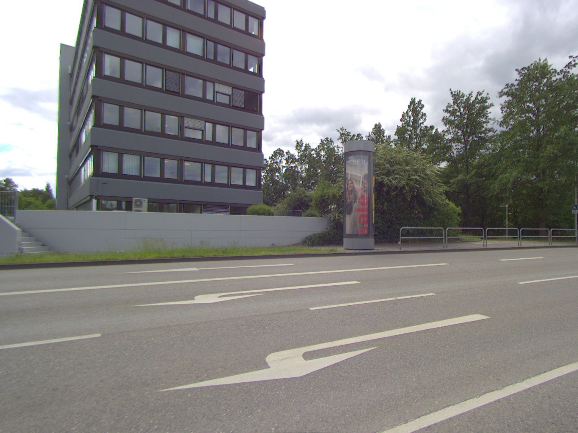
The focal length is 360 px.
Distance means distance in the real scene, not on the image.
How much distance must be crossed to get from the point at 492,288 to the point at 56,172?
52932 mm

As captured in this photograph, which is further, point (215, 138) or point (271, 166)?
point (271, 166)

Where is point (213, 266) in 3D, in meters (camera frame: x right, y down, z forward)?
(-2.00, 1.30, 9.64)

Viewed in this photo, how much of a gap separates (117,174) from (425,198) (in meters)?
21.3

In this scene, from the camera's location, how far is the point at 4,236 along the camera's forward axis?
1471 centimetres

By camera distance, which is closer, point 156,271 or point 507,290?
point 507,290

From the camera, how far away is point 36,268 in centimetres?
915

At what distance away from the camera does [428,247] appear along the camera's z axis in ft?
53.8

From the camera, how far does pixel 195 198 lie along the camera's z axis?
96.8 feet

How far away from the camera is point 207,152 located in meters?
30.0

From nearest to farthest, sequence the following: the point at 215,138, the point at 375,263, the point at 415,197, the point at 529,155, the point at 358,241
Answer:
the point at 375,263 < the point at 358,241 < the point at 415,197 < the point at 529,155 < the point at 215,138

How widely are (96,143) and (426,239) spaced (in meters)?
23.0

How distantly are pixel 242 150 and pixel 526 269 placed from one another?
25.5 m

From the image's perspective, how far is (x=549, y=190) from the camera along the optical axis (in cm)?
2902

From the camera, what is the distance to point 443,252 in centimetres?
1414

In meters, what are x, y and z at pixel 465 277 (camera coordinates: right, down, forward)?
(4.37, 1.44, 8.53)

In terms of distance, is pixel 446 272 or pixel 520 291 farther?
pixel 446 272

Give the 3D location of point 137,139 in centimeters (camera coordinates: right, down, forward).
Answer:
(-1112, -546, 2704)

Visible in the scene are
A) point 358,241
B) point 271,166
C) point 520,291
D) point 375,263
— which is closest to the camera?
point 520,291

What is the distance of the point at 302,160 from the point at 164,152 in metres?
47.2

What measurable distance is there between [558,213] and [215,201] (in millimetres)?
32032

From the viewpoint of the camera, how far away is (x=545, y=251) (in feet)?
49.6

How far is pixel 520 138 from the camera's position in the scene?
97.2ft
